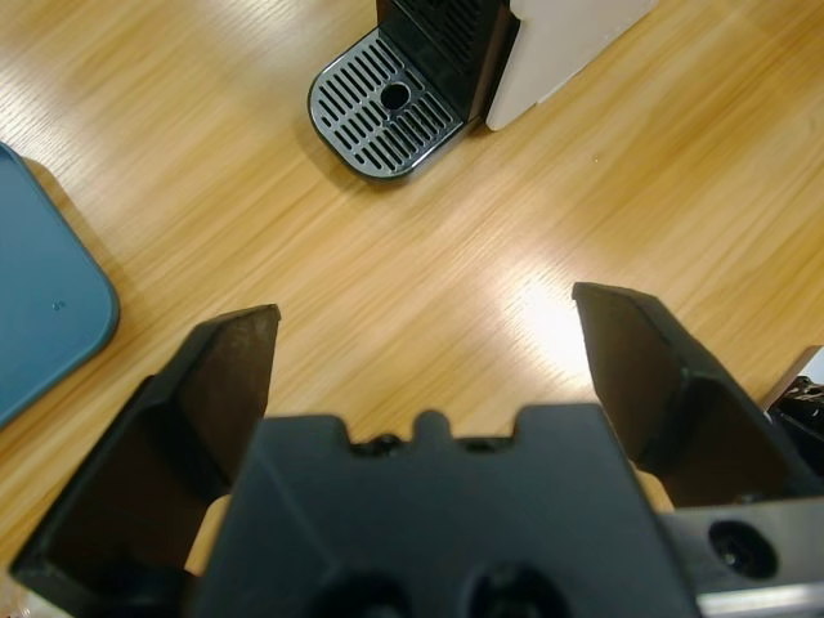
The drip tray is approximately 0.08 metres in width.
As far as I can tell, the drip tray is 0.24 metres from the camera.
